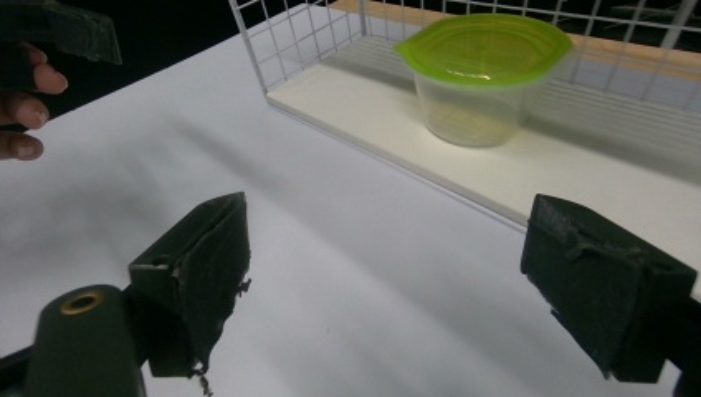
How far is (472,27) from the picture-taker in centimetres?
26.9

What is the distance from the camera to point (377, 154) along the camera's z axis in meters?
0.290

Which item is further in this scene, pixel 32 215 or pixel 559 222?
pixel 32 215

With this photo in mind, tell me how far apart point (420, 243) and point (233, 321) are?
0.124 meters

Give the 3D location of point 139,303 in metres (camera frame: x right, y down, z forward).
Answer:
(-0.039, 0.019, 0.066)

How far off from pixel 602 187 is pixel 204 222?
23.7 centimetres

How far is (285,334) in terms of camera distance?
202 mm

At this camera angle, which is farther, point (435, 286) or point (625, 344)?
point (435, 286)

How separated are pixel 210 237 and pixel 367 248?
16.6cm

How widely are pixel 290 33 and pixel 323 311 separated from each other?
1.394ft

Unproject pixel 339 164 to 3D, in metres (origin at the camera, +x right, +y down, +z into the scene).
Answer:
(-0.008, -0.029, 0.297)

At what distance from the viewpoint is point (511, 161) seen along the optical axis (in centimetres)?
24.9

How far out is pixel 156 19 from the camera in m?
0.596

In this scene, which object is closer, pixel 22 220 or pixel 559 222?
pixel 559 222

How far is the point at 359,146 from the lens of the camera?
303 mm

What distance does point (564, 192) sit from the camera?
8.81 inches

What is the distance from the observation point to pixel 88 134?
393mm

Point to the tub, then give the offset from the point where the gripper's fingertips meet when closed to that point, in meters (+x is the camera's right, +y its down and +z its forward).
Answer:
[480,78], offset (0.069, -0.080, 0.100)
